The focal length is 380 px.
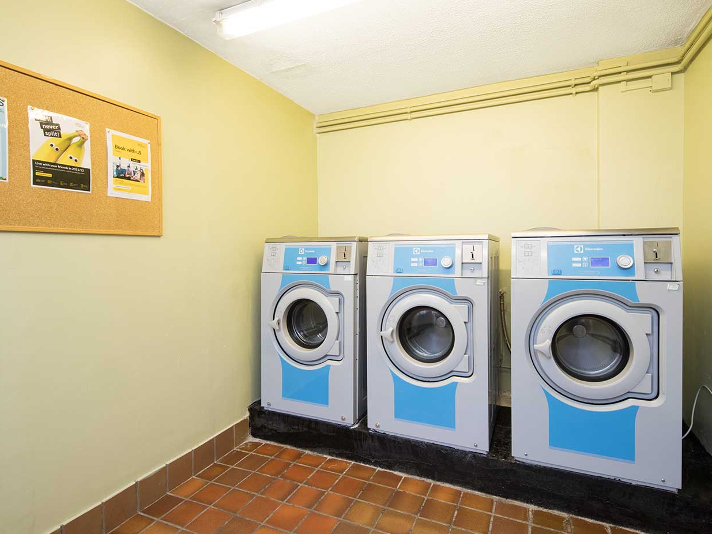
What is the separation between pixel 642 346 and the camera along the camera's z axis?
1749 mm

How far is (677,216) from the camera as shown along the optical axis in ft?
7.89

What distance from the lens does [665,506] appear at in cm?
171

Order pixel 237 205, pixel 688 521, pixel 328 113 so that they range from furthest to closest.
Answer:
pixel 328 113, pixel 237 205, pixel 688 521

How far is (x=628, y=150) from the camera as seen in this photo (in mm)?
2489

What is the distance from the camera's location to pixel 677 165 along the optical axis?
2.39 m

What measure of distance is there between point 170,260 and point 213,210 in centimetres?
45

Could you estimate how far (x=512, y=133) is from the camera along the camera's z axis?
285 centimetres

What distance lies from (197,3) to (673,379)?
298 cm

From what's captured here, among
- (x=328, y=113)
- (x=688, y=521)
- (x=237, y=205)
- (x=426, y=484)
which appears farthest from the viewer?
(x=328, y=113)

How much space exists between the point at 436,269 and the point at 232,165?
61.2 inches

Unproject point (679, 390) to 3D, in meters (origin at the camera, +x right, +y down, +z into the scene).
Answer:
(1.48, 0.56, 1.71)

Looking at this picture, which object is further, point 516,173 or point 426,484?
point 516,173

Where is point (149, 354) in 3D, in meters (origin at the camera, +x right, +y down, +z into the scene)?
(-1.11, 0.47, 2.09)

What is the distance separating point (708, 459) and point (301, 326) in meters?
2.42

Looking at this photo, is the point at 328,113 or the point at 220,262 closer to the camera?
the point at 220,262

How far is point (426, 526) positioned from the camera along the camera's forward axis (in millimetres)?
1845

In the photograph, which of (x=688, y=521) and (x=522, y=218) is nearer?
(x=688, y=521)

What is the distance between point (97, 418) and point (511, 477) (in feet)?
6.86

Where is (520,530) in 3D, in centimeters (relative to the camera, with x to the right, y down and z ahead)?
(78, 124, 180)

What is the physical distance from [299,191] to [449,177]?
1.29m

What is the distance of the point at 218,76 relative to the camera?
249 cm

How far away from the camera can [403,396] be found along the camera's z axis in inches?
89.2
